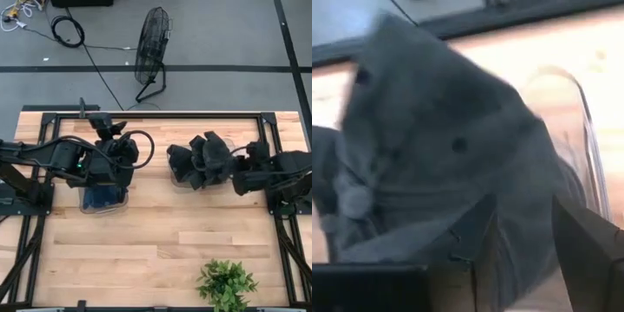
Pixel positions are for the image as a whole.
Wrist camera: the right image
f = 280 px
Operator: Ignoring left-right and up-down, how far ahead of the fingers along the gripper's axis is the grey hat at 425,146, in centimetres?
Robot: 9.1
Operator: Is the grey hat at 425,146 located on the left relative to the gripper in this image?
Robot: Yes
